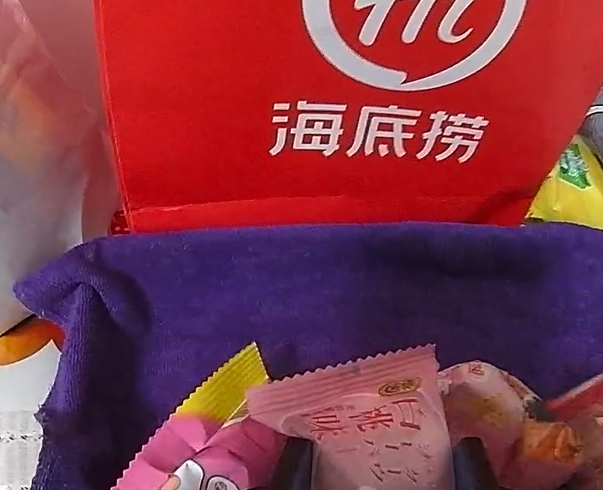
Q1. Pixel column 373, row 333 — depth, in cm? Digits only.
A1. 23.0

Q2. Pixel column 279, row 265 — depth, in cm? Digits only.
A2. 23.1

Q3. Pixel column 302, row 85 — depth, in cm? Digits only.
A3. 17.8

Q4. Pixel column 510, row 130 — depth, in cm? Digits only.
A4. 20.6

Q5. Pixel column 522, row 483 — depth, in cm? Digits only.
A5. 13.1

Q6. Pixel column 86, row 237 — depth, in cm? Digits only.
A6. 22.4

